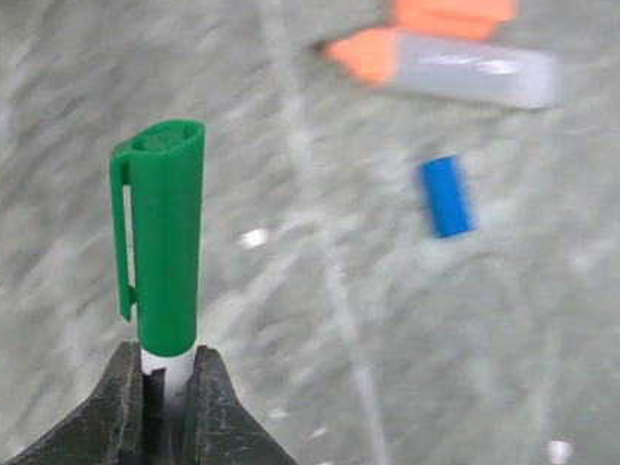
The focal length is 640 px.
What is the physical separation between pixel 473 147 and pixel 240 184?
0.10 meters

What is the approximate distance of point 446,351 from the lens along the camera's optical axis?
0.27 metres

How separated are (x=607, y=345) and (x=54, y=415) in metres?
0.23

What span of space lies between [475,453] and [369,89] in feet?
0.51

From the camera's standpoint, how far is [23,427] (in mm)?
212

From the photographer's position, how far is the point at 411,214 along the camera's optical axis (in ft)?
0.89

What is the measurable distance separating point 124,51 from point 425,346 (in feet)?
0.55

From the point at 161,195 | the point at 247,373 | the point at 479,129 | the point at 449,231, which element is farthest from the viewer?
the point at 479,129

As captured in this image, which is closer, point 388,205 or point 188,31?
point 188,31

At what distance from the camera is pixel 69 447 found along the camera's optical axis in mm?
80

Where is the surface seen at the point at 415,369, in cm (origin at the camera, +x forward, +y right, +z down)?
(26.6, 4.2, 5.6)

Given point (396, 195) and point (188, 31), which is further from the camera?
point (396, 195)

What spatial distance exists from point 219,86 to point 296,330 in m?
0.10

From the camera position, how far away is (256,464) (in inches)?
3.05

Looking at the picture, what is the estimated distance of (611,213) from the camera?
305 millimetres

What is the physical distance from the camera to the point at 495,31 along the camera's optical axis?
295 mm

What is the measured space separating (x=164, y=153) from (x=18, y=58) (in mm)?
166

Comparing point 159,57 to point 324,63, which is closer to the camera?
point 159,57

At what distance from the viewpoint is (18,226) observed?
0.22 metres

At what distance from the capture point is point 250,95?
25.4 centimetres

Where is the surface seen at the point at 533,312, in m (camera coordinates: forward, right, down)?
(0.287, 0.092, 0.035)

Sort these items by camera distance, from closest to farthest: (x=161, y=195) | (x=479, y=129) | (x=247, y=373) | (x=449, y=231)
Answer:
(x=161, y=195)
(x=247, y=373)
(x=449, y=231)
(x=479, y=129)

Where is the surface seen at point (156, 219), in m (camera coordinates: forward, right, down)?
(0.098, -0.024, -0.002)
